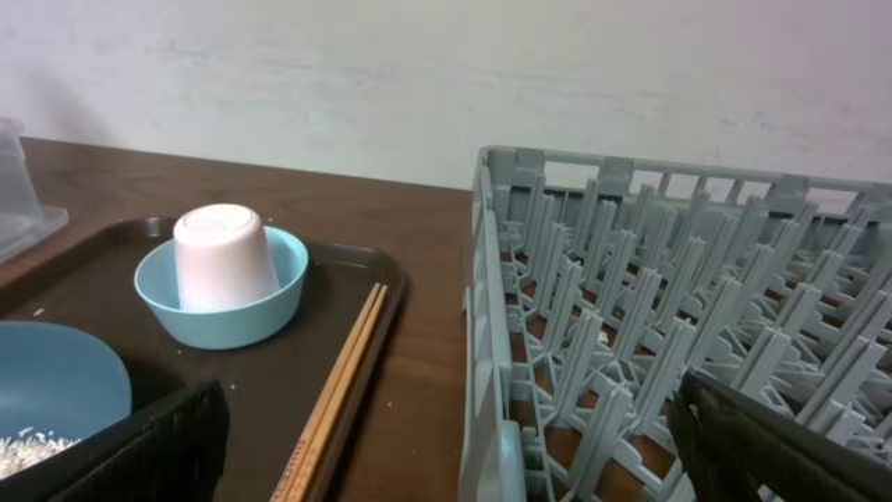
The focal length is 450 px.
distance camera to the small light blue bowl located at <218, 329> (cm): 31
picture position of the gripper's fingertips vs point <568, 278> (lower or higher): lower
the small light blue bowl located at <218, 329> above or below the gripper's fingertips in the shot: above
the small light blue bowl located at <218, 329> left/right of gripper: left
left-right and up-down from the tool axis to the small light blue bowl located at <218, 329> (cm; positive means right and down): [-15, 11]
